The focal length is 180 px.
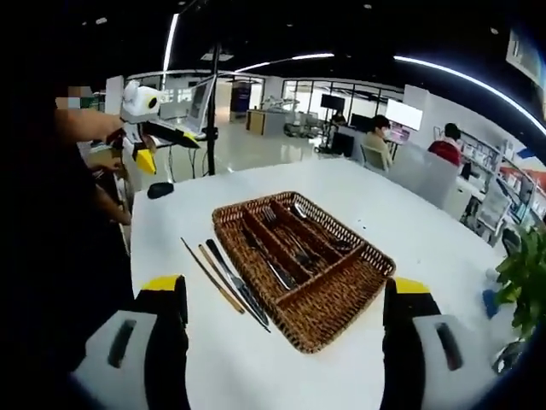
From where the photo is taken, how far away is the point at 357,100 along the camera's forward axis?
16.586ft

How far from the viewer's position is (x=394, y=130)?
8.493ft

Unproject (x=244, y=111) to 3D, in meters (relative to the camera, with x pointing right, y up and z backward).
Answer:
(-1.425, 3.247, -5.968)

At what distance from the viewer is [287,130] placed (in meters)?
5.501

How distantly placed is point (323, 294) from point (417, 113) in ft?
11.047

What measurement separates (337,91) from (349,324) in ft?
22.097

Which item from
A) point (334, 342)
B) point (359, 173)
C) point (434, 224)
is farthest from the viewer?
point (359, 173)

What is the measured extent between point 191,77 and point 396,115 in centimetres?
660.5

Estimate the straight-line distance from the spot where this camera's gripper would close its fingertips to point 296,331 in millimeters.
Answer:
135

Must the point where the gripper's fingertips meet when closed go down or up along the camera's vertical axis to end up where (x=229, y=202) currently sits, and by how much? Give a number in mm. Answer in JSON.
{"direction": "up", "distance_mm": 49}

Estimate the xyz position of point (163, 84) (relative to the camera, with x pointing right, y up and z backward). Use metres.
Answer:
(-4.213, 4.066, -4.300)

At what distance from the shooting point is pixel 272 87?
19.512 feet

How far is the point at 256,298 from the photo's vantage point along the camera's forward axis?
0.897ft

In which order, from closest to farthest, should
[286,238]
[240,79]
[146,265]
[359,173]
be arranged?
[146,265] < [286,238] < [359,173] < [240,79]

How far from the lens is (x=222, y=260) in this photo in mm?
337

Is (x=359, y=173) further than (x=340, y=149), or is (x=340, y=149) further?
(x=340, y=149)

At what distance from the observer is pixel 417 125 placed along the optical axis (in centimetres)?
226.5

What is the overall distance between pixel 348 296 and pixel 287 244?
0.177m

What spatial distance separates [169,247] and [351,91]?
6.606 m

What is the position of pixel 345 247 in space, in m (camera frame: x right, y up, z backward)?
(0.144, -0.109, -0.386)

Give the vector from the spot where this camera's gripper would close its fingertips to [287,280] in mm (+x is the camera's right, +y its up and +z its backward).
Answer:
(-4, -96, -187)

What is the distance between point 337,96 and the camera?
3.739 meters

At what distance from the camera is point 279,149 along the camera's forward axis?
13.851ft

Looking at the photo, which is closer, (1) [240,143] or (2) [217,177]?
(2) [217,177]

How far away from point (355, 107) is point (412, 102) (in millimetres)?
2039

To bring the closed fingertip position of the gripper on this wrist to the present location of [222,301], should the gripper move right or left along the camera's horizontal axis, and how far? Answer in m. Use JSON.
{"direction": "left", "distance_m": 0.115}

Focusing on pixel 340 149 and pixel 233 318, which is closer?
pixel 233 318
